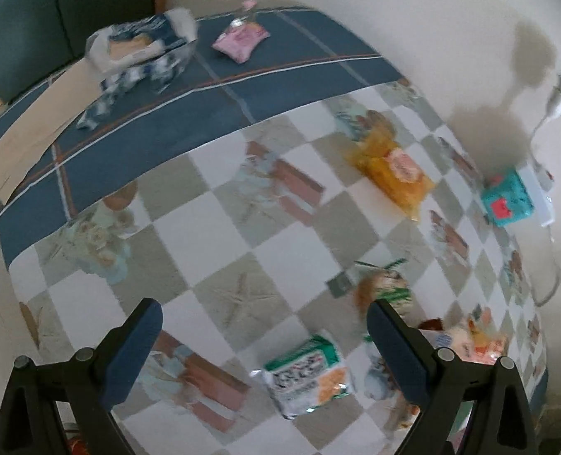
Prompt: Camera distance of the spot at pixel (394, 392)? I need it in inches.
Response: 8 inches

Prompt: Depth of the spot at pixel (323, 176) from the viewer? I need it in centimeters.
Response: 26 centimeters

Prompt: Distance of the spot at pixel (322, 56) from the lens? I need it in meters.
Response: 0.35 meters

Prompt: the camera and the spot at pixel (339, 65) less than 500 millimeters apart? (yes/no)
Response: Yes

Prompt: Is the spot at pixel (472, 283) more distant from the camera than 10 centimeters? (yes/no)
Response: Yes

